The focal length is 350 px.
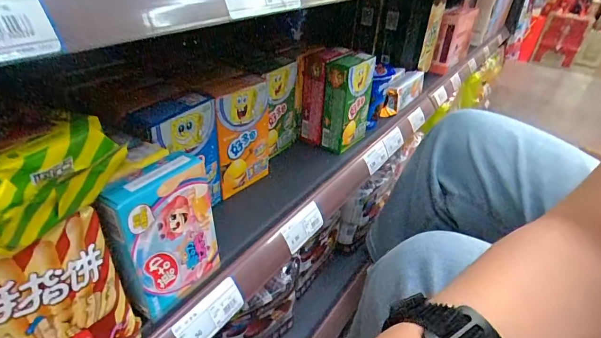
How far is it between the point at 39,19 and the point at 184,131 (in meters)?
0.237

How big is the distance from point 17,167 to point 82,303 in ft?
0.393

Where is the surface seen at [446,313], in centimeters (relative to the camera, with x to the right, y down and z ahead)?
(6.9, 6.8, 16.8)

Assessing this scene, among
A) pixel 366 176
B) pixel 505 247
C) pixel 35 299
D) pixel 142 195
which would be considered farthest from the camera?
pixel 366 176

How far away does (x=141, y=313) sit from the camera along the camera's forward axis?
332 mm

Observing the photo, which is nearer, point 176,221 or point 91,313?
point 91,313

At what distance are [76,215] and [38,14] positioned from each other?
0.136 m

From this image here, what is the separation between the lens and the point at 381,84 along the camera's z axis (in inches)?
24.93

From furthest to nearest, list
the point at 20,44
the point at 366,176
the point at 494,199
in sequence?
the point at 366,176 → the point at 494,199 → the point at 20,44

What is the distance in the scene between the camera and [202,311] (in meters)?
0.359

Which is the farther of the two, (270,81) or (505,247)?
(270,81)

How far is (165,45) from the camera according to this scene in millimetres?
328

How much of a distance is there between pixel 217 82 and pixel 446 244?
313mm

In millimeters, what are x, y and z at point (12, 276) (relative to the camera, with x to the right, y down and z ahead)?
(-168, 63, 208)

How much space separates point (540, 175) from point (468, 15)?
0.749 m

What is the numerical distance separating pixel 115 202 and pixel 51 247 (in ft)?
0.170

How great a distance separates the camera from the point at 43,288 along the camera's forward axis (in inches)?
8.84

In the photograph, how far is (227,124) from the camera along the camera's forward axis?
436mm

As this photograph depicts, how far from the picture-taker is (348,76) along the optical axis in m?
0.527

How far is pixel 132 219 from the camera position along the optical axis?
27.4cm

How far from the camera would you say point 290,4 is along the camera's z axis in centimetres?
26.4

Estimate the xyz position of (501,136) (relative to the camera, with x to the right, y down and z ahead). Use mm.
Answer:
(277, -44, 487)

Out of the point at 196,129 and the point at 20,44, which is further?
the point at 196,129
